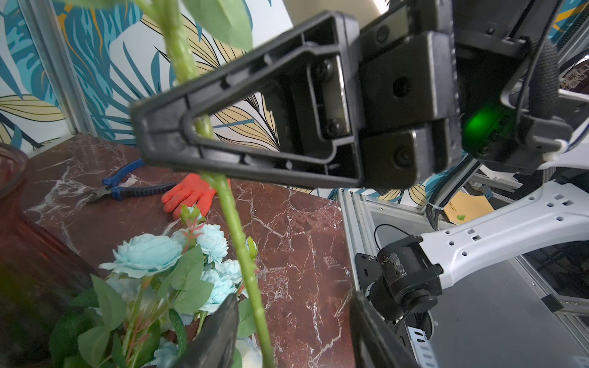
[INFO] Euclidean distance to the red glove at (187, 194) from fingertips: 433 mm
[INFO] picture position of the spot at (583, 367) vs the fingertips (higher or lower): lower
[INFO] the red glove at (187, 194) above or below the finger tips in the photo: above
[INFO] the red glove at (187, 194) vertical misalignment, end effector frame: down by 139 mm
